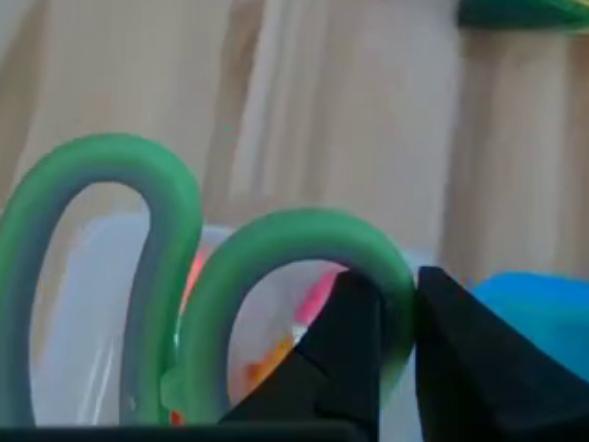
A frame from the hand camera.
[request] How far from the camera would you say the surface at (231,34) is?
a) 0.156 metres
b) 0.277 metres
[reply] b)
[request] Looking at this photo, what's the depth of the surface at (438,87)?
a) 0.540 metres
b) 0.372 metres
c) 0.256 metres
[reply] c)
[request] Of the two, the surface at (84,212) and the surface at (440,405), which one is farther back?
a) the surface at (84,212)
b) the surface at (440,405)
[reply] a)
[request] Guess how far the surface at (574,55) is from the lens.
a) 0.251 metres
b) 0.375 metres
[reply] a)
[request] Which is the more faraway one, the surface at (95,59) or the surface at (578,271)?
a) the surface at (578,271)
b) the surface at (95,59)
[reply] b)
